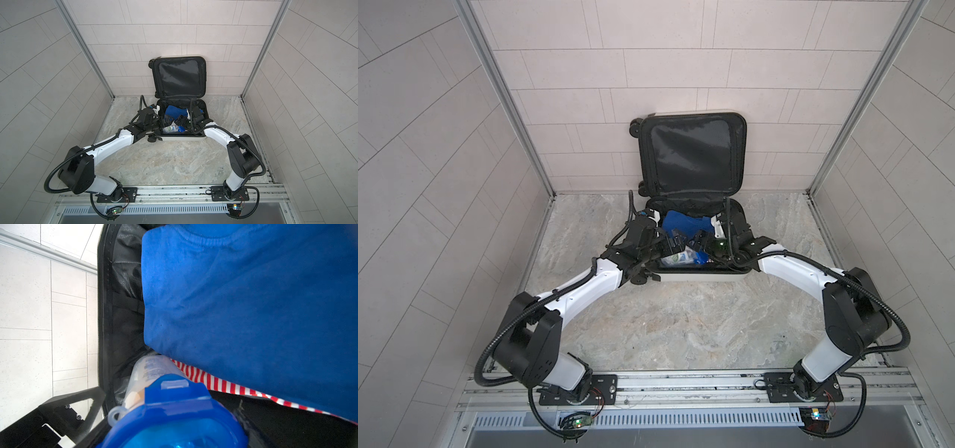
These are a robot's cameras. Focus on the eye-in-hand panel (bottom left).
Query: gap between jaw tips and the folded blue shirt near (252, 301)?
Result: 107 millimeters
